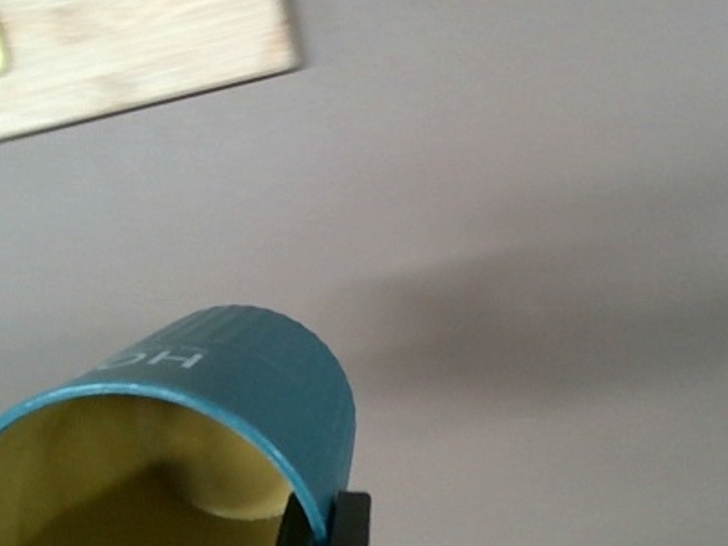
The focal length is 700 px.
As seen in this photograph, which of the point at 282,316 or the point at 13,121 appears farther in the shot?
the point at 13,121

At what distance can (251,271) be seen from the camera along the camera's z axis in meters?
0.40

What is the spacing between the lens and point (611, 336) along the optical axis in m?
0.38

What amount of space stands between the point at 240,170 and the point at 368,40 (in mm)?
98

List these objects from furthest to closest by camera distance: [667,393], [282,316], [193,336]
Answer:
[667,393]
[282,316]
[193,336]

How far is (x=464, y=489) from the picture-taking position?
41.2 cm

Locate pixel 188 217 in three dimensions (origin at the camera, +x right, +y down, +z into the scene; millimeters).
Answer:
(-98, -31, 394)

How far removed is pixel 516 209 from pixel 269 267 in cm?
14.0

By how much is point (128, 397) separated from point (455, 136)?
22.1 centimetres

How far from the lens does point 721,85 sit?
1.139ft

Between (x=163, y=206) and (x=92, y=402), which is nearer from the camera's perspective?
(x=92, y=402)

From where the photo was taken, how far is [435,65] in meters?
0.36

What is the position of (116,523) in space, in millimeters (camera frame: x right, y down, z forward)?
(-71, 72, 201)

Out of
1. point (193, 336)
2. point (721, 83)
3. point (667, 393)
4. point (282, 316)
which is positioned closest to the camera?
point (193, 336)

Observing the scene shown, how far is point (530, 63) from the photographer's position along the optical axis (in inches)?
13.99

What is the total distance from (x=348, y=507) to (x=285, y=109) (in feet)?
0.88

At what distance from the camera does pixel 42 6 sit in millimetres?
370

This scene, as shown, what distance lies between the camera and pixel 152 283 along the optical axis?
15.95 inches

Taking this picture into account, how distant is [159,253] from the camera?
0.40 m

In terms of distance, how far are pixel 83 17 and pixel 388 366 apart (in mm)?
250

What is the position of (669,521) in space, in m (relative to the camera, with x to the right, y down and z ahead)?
(0.180, 0.147, 0.403)

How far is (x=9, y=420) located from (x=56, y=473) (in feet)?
0.16
